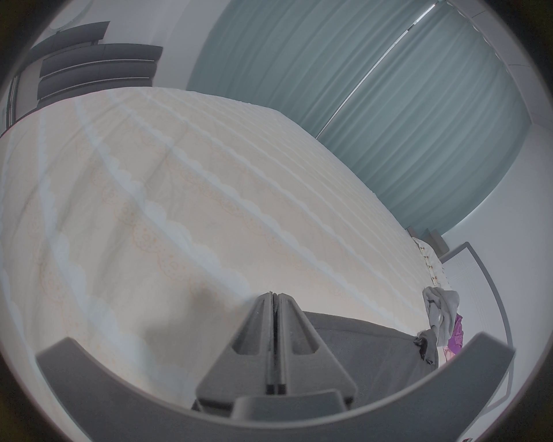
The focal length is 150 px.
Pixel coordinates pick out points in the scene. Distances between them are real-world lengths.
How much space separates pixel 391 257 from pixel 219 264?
453 millimetres

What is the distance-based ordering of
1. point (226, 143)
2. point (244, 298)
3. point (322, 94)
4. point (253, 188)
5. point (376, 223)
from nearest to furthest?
point (244, 298), point (253, 188), point (226, 143), point (376, 223), point (322, 94)

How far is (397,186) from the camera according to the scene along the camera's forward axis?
1097 mm

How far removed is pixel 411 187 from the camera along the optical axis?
104.5cm

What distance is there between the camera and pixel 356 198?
0.492m

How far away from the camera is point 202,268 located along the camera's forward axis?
0.100 metres

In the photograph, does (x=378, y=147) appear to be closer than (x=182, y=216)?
No

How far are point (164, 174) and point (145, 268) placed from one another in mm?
96

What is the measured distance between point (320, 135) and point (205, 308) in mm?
1387

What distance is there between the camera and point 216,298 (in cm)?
9.3

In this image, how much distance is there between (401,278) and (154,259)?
19.52 inches

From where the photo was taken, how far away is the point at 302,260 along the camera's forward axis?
160mm

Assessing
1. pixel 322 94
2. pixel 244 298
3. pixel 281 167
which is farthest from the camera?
pixel 322 94

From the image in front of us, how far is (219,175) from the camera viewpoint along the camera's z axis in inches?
6.67

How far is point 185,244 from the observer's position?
103 millimetres

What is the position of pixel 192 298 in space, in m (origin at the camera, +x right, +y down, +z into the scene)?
(-0.055, 0.051, 0.084)

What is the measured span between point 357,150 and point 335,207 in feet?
3.681

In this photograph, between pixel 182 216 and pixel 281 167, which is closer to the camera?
pixel 182 216

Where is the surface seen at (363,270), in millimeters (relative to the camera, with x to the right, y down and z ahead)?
(147, 82, 221)

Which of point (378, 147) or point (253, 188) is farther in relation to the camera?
point (378, 147)

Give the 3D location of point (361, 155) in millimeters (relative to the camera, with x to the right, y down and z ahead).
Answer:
(726, -554, 1100)

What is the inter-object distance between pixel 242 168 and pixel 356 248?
0.237m

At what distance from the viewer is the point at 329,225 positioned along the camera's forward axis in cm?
24.5
